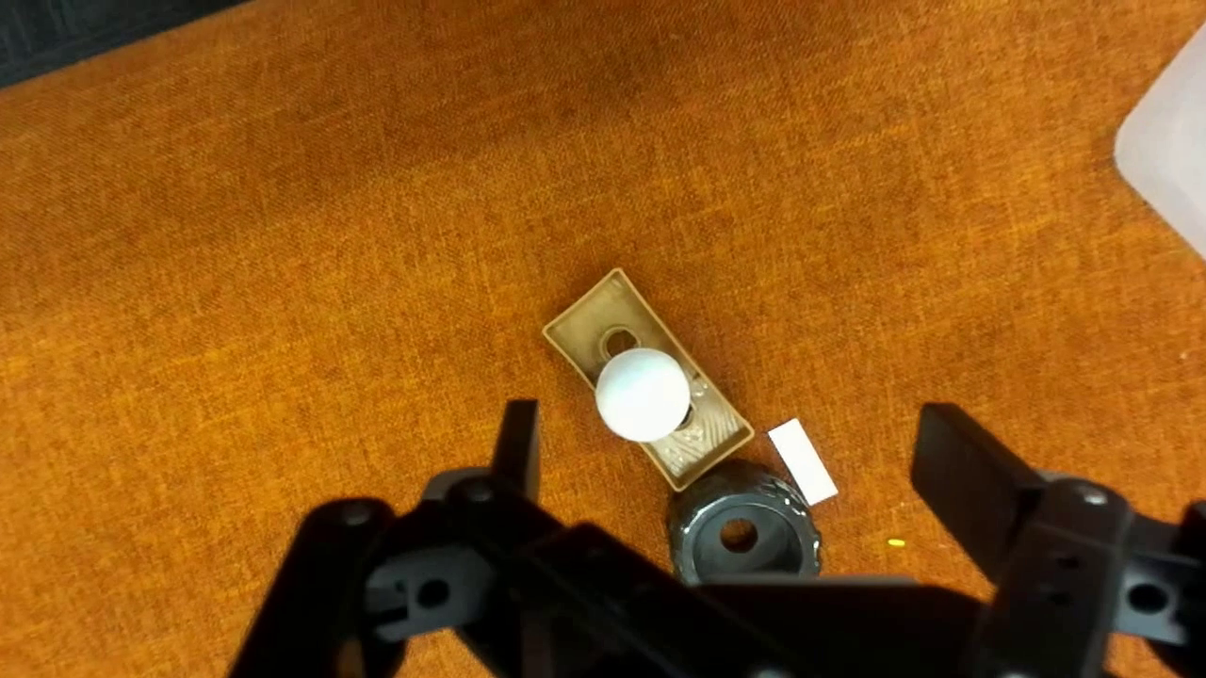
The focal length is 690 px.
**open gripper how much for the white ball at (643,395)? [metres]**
0.036 metres

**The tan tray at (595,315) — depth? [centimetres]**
28.9 centimetres

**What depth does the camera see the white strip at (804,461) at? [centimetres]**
29.8 centimetres

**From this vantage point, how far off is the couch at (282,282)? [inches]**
11.5 inches

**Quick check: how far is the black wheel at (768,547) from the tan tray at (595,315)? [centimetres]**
12.1 centimetres

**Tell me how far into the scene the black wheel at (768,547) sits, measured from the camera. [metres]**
0.289 metres

